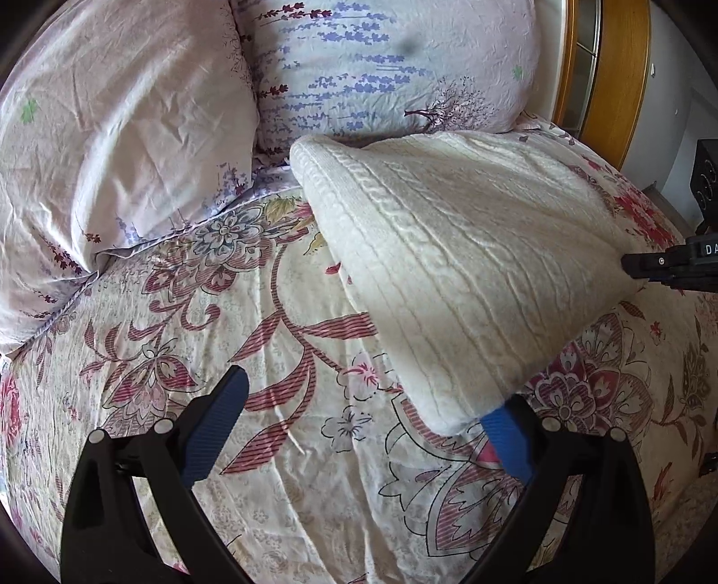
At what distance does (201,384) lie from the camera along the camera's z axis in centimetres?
13.5

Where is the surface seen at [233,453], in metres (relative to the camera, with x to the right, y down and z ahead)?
(-0.063, 0.081, 0.113)

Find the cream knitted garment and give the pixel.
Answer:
[458, 279]

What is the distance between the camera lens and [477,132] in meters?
0.294

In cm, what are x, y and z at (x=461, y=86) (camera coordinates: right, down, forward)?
(11.5, -23.0, 22.6)

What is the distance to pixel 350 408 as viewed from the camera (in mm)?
128

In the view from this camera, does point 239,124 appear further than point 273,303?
Yes

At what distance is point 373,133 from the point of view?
0.255 meters

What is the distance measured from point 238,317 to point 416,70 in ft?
0.897

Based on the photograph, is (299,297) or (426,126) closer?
(299,297)

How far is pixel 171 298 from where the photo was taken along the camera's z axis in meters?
0.175

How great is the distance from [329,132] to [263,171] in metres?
0.076

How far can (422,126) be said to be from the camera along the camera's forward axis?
275 mm

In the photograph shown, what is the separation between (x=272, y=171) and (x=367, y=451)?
9.98 inches

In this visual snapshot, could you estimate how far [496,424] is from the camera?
80 millimetres

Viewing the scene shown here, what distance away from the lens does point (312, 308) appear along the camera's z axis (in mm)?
163

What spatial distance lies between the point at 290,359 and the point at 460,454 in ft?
0.333

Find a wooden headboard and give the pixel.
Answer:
[624,72]

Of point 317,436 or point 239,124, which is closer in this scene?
point 317,436

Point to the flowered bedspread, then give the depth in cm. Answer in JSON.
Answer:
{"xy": [251, 342], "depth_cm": 15.2}
